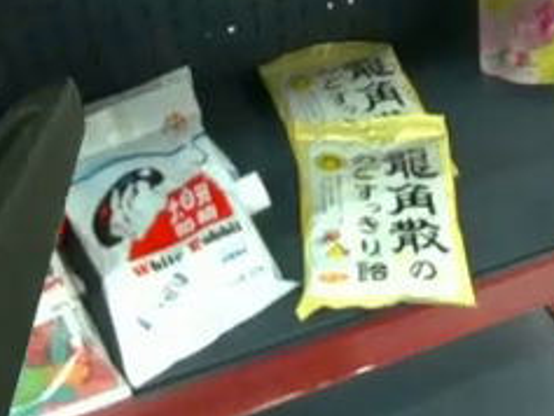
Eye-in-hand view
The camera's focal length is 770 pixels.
depth check: the spot at pixel (234, 64) vs the spot at pixel (494, 382), which is farther
A) the spot at pixel (494, 382)
B) the spot at pixel (234, 64)
=> A)
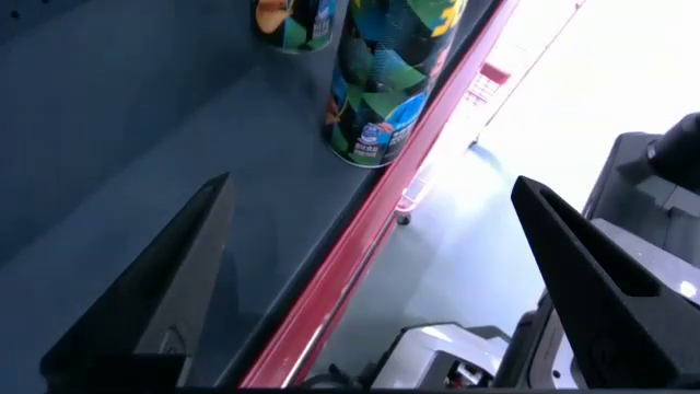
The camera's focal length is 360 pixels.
depth check: the spot at pixel (455, 296) vs the spot at pixel (603, 351), which is farther
A) the spot at pixel (455, 296)
B) the spot at pixel (603, 351)
=> A)
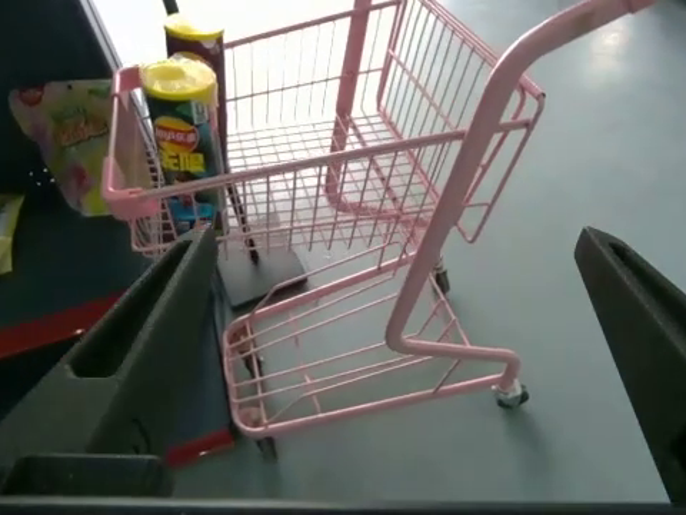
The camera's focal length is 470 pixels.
depth check: the spot at pixel (569, 253) vs the spot at pixel (608, 401), which is farther
A) the spot at pixel (608, 401)
B) the spot at pixel (569, 253)
=> B)
